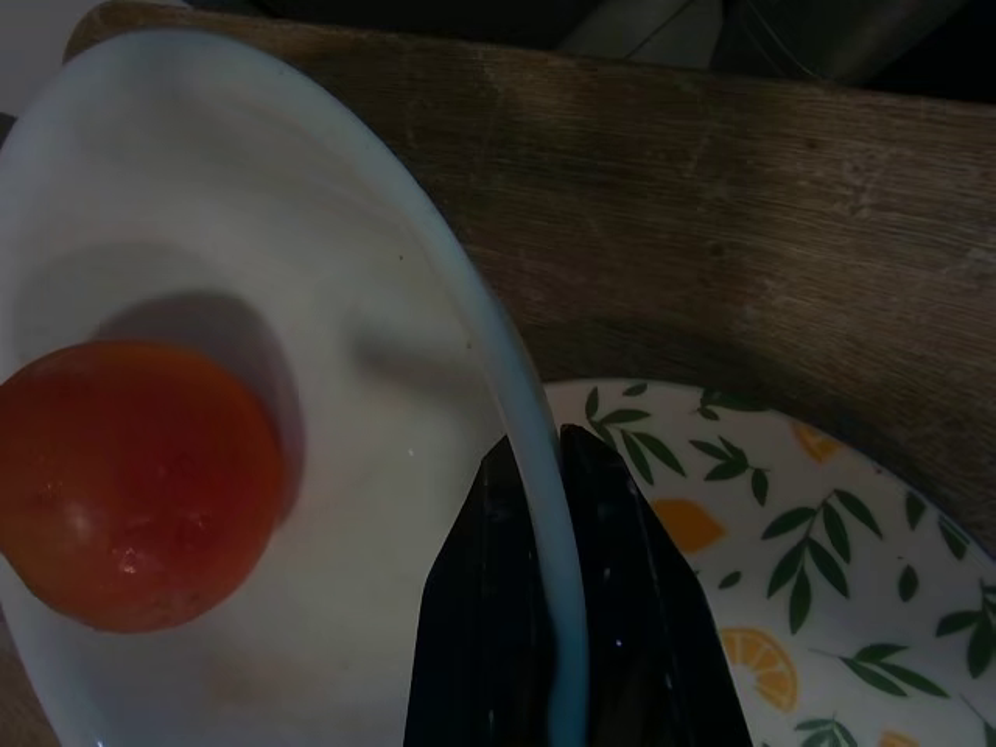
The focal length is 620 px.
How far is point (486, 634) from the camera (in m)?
0.066
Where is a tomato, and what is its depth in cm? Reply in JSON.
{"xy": [134, 483], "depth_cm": 11.6}
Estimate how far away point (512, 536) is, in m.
0.074
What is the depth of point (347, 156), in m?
0.075
